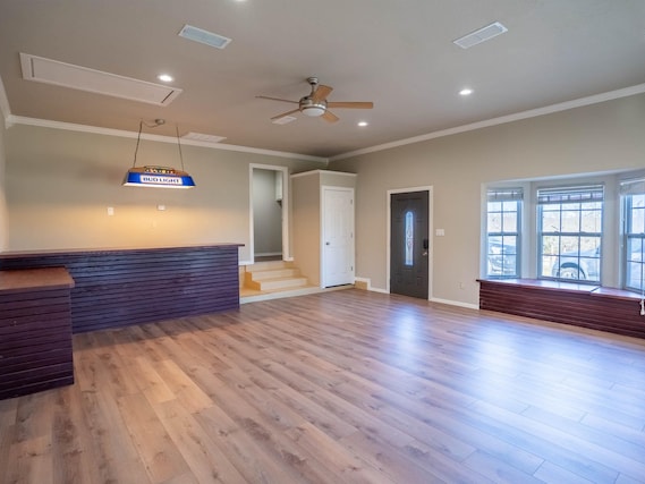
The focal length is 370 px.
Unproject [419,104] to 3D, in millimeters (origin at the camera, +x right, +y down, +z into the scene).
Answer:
(1283, -1810, 4859)

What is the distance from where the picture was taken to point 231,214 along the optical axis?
727 centimetres

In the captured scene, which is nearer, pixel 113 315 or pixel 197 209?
pixel 113 315

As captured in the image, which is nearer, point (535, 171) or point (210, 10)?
point (210, 10)

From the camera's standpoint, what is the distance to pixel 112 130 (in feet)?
19.5

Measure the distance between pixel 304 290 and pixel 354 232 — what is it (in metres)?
1.78

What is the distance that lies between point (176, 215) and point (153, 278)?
67.7 inches

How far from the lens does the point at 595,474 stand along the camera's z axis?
2034 millimetres

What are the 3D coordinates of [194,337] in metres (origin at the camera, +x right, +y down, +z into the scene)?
(-1.59, 1.18, 4.52)

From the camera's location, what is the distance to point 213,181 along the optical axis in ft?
23.0

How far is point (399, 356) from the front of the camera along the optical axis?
12.6 ft

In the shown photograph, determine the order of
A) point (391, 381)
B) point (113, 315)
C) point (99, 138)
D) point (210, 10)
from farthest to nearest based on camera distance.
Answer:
point (99, 138) > point (113, 315) > point (391, 381) > point (210, 10)

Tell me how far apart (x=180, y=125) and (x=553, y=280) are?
6.34 metres

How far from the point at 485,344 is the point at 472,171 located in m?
2.95

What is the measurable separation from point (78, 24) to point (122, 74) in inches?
37.8

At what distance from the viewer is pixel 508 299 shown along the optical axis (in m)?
5.66

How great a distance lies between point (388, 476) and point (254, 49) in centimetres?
339

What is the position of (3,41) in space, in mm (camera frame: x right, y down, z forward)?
(-2700, -1700, 3069)

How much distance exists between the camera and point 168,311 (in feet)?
17.6

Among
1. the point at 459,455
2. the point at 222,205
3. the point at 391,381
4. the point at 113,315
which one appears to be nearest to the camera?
the point at 459,455

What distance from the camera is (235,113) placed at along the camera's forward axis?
16.9ft

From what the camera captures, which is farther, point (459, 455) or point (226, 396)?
point (226, 396)

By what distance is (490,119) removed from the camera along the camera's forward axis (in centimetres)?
558
